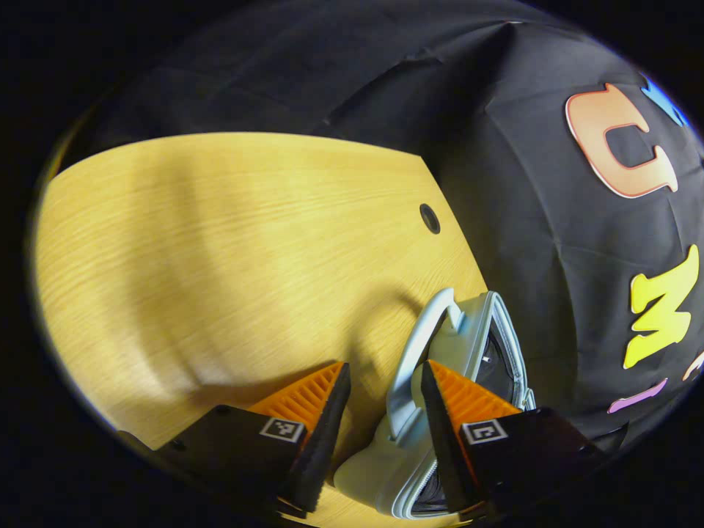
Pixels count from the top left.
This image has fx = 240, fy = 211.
The camera sees the spot at (313,381) at a depth of 106 mm.
The camera sees the spot at (382,138) at a depth of 470 mm.
The camera sees the spot at (540,287) at a depth of 364 mm.
The camera sees the spot at (413,307) at a depth of 229 mm.
The camera sees the spot at (495,182) at a depth of 360 mm.
The camera sees the spot at (501,173) at a depth of 345 mm.
distance from the spot at (495,182) to the spot at (313,381) is roughly 455 mm
The spot at (572,270) appears at a camera distance of 309 mm.
